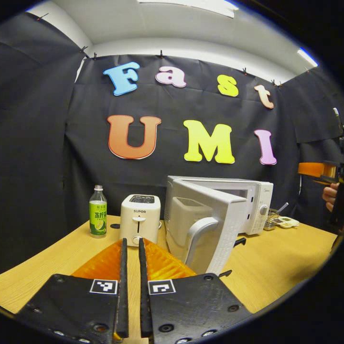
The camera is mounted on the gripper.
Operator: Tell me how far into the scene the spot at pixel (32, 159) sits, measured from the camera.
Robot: It's about 44.8 centimeters away.
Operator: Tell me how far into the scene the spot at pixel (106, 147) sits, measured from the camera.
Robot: It's about 73.8 centimeters away.
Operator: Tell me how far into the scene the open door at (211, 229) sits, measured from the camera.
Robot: It's about 17.4 centimeters away.
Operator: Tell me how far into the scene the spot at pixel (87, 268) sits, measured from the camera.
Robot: It's about 7.2 centimeters away.
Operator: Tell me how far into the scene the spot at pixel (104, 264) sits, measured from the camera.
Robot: It's about 8.2 centimeters away.
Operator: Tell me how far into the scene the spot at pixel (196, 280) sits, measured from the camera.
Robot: It's about 6.5 centimeters away.
